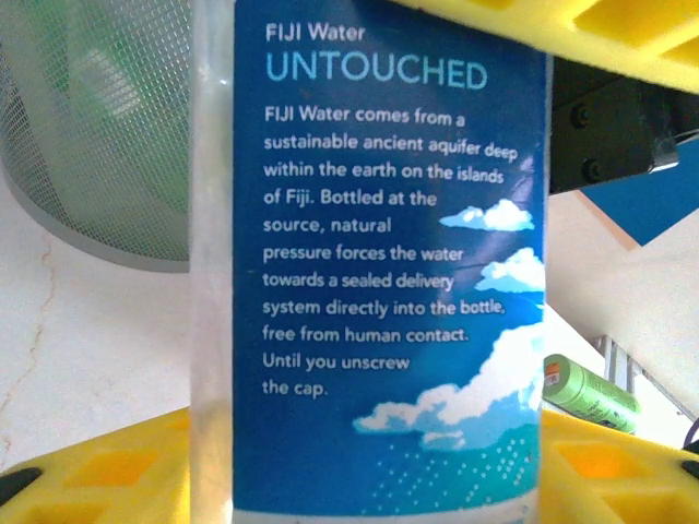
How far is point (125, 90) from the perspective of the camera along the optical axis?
206mm

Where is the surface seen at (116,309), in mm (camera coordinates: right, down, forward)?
(-155, 32, 282)

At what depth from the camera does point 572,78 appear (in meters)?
0.11

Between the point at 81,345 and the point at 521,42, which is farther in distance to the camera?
the point at 81,345

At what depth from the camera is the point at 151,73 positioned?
199mm

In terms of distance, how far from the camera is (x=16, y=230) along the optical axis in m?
0.28

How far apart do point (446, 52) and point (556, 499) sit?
0.06 m

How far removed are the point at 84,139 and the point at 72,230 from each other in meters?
0.08

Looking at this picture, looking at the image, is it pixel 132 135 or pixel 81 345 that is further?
pixel 81 345

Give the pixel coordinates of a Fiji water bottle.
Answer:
[382,274]

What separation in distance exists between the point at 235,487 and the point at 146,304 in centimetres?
27.3

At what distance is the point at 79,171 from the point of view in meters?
0.25

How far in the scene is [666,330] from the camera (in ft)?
1.97

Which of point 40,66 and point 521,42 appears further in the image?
point 40,66

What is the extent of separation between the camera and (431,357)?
54mm

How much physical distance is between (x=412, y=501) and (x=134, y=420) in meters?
0.24

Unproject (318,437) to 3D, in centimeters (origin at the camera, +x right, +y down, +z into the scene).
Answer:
(-0.4, 2.1, 5.2)

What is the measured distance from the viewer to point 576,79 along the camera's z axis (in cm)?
11.3
